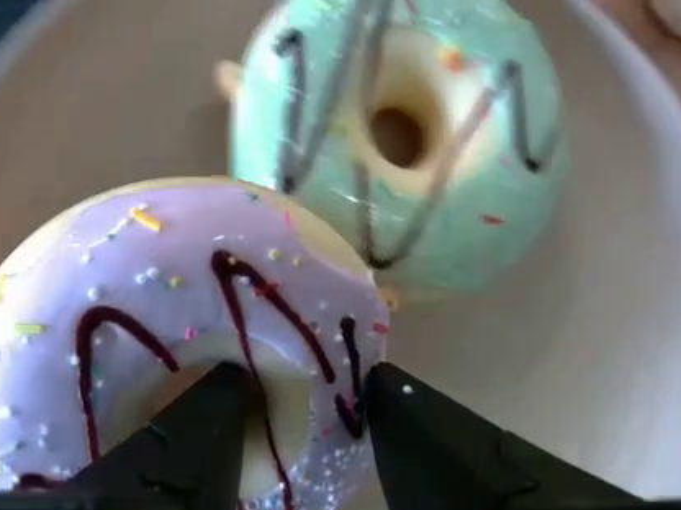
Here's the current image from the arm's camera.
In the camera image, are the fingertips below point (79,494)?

No.

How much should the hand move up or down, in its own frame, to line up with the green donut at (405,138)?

It's 0.048 m up.

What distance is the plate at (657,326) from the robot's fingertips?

Looks like 0.108 m.

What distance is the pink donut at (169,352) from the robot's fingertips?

Looks like 0.034 m.

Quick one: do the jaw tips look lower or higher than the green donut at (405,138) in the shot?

In the shot, the jaw tips appear lower than the green donut at (405,138).

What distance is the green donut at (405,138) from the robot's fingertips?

Looks like 0.067 m.

